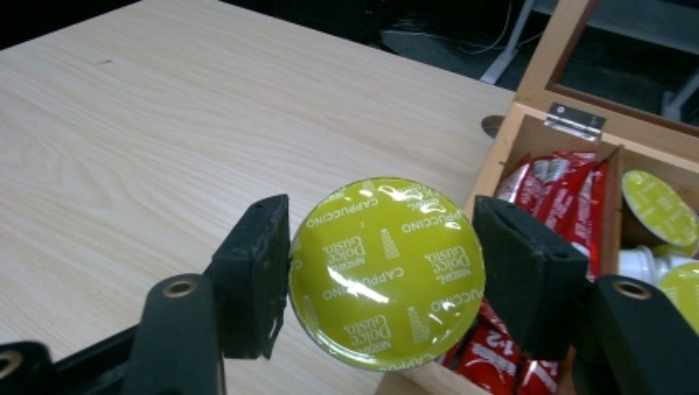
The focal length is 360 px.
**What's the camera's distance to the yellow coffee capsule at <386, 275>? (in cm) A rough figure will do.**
8 cm.

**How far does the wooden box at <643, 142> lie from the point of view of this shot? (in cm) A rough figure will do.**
25 cm.

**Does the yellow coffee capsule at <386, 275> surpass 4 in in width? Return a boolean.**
False

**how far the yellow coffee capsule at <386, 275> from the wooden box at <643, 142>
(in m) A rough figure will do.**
0.27 m.

